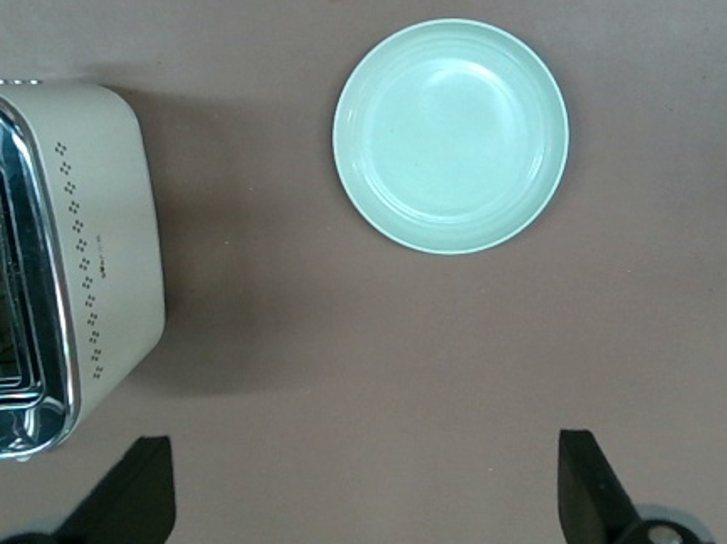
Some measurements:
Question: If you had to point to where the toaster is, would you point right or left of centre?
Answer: left

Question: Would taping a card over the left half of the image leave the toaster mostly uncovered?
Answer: no

